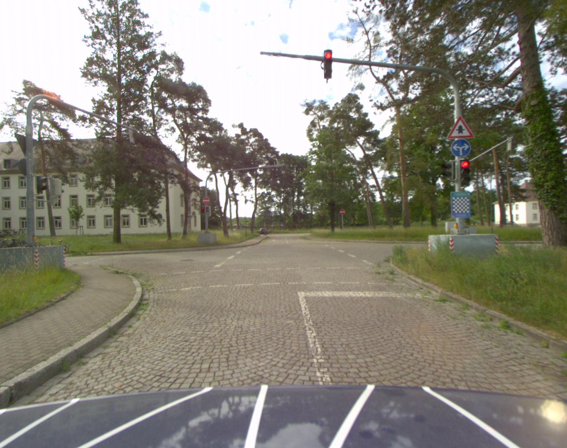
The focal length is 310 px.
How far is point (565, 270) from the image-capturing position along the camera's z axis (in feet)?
26.2

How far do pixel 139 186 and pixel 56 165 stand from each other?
27.7 metres

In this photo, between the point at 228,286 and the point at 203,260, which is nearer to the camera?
the point at 228,286

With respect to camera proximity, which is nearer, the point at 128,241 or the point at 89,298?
the point at 89,298

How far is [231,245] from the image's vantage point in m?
28.3

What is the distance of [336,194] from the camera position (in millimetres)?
38224

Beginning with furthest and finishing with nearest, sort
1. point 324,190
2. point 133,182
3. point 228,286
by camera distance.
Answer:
point 324,190 → point 133,182 → point 228,286

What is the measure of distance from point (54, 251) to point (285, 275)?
7.93 m

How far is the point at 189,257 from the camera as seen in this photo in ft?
56.8

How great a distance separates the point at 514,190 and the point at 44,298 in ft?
275

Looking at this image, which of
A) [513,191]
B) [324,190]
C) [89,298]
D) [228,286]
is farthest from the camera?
[513,191]

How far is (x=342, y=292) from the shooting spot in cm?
809

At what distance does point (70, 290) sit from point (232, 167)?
22910mm

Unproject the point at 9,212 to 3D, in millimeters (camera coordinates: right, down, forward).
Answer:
(-46448, -1905, 50445)

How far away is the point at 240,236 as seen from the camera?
116ft

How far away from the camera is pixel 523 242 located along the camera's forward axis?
25580 millimetres

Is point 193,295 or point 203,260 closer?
point 193,295

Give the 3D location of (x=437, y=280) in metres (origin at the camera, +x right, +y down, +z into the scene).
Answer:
(3.87, 1.43, 8.21)

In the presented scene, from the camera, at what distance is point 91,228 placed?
5055 cm

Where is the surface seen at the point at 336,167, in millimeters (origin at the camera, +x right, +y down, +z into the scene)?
(6107, -6731, 37979)

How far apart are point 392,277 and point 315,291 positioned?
326cm

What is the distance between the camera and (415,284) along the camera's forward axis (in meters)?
8.65

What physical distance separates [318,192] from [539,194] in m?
30.7
